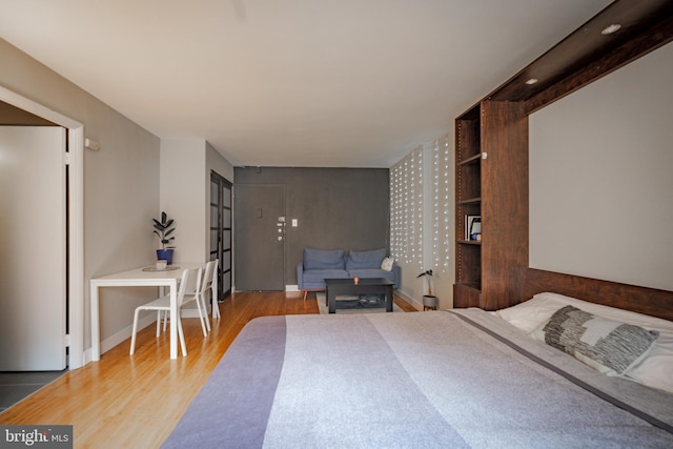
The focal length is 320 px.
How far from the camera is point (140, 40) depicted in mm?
2002

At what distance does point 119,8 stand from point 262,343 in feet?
6.43

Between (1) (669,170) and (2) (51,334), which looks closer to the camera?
(1) (669,170)

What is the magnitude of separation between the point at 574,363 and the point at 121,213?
3.98m

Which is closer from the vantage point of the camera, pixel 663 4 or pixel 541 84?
pixel 663 4

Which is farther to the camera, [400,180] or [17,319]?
[400,180]

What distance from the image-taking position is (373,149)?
16.1ft

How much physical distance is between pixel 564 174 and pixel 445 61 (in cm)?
118

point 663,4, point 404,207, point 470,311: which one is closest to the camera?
point 663,4

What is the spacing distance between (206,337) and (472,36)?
3.65 meters

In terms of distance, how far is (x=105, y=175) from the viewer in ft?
10.2

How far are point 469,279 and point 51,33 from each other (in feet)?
12.1

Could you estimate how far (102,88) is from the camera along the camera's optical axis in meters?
2.75

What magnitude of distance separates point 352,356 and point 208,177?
12.3 feet

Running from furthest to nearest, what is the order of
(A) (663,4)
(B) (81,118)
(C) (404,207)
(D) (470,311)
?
(C) (404,207) > (B) (81,118) > (D) (470,311) > (A) (663,4)

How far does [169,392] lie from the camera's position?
2.27 m

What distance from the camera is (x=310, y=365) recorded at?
135 cm

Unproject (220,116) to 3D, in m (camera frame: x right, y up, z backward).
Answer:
(-1.23, 1.15, -3.35)

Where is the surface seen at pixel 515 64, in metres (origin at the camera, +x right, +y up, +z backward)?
(1.31, 1.17, -2.31)

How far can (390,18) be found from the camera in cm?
179

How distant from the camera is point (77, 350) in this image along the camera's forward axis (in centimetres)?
269

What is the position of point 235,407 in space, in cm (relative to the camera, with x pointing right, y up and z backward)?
(-32, -58, -101)

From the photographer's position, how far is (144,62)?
7.45 feet
